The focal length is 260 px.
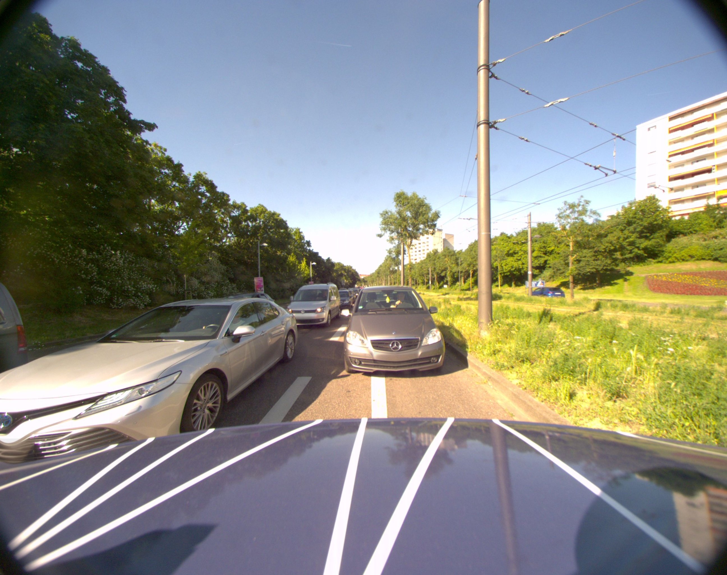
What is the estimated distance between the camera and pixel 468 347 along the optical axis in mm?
5862

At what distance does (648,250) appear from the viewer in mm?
34876

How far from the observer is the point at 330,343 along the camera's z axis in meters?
7.89

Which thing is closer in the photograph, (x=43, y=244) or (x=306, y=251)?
(x=43, y=244)

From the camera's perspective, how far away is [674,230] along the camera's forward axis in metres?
36.2

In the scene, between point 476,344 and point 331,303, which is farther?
point 331,303

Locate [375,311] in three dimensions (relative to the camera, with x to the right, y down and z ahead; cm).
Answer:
(24, 50, 611)

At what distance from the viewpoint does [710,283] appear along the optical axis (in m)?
27.3

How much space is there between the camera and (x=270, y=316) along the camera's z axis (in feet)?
16.8

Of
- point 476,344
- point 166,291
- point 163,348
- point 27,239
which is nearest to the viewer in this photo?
point 163,348

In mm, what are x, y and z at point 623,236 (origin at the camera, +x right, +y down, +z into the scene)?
(31031, -6452, 30579)

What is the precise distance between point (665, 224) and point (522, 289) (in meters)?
20.4

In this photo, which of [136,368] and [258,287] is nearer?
[136,368]

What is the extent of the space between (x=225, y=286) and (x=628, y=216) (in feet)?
172

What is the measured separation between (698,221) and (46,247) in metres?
68.0

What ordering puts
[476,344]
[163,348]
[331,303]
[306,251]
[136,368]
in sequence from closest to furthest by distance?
[136,368] < [163,348] < [476,344] < [331,303] < [306,251]

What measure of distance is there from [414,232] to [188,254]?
653 inches

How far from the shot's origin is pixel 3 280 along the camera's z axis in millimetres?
10809

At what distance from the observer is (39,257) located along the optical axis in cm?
1195

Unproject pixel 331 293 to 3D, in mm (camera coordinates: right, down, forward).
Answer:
(-1520, 135, 11751)

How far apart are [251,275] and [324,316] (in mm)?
22974

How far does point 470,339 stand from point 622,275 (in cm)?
4404

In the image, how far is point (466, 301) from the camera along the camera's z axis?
2297 centimetres
